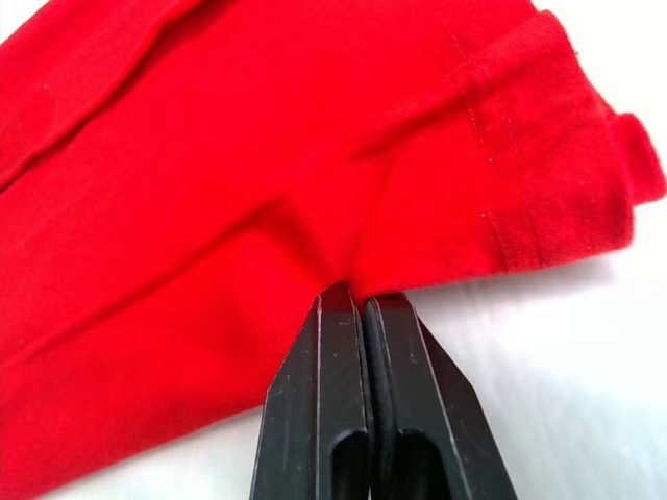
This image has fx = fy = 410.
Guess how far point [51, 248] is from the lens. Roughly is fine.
It's roughly 6in from the lens.

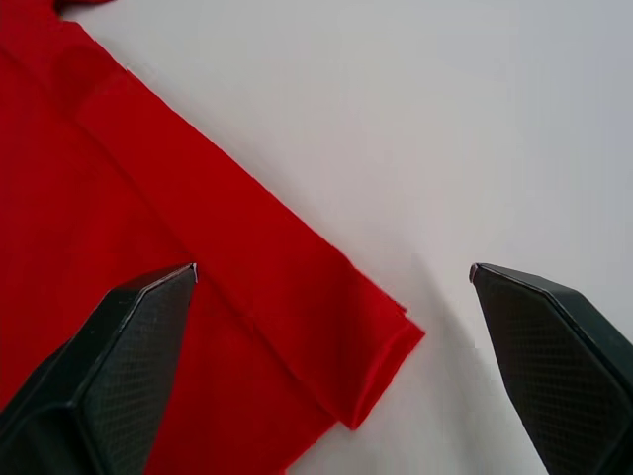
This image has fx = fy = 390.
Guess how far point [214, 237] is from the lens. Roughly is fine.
It's roughly 5in from the lens.

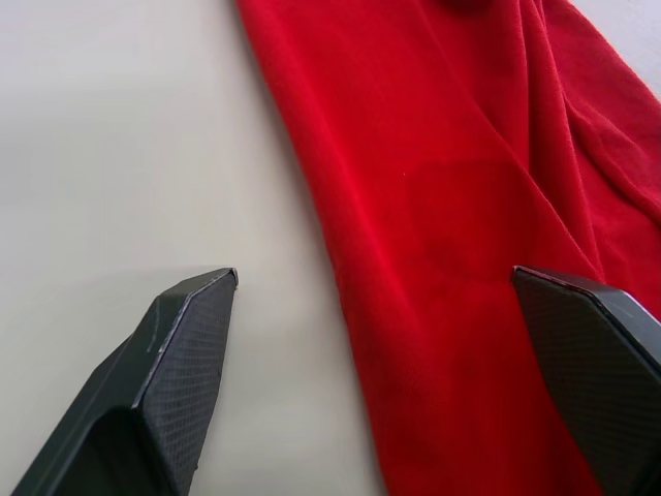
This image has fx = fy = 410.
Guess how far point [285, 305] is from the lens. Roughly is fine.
It's roughly 4in from the lens.

